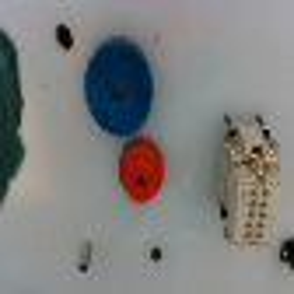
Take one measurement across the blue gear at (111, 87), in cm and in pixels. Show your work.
True size ≈ 6.5 cm
Opposite edges: (85, 87), (152, 87)
Size in pixels = 152 - 85 = 67 px
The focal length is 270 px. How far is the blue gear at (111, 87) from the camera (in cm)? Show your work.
Distance = focal length · true size / size in pixels = 270 · 6.5 / 67 = 26.2 cm
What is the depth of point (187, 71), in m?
0.268
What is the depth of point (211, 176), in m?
0.306
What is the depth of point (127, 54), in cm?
24.0
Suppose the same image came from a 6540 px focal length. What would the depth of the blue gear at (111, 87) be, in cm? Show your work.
Distance = focal length · true size / size in pixels = 6540 · 6.5 / 67 = 634.5 cm
